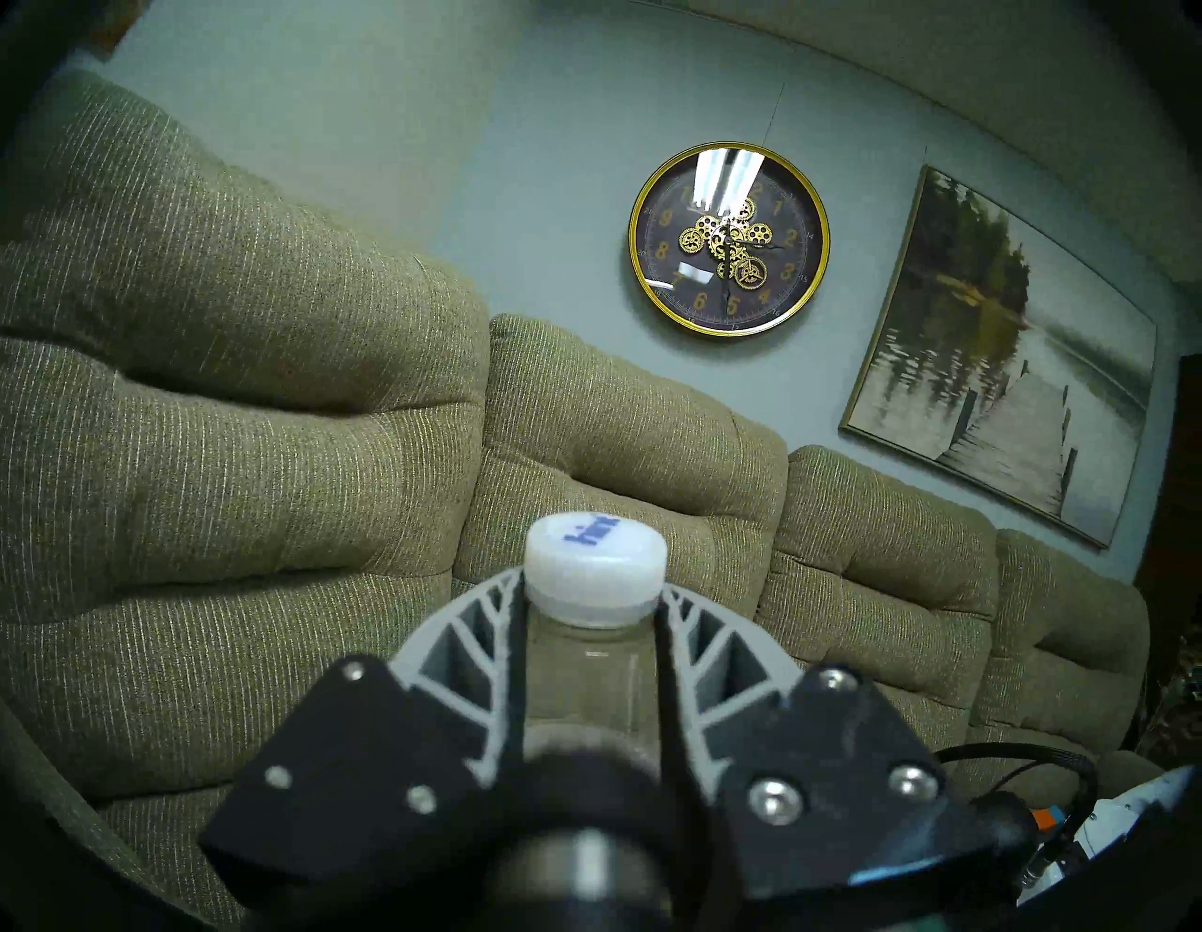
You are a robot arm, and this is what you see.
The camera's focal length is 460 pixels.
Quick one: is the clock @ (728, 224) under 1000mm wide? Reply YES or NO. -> YES
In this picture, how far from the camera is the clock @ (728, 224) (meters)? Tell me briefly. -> From the viewpoint of this photo, the clock @ (728, 224) is 1.319m away.
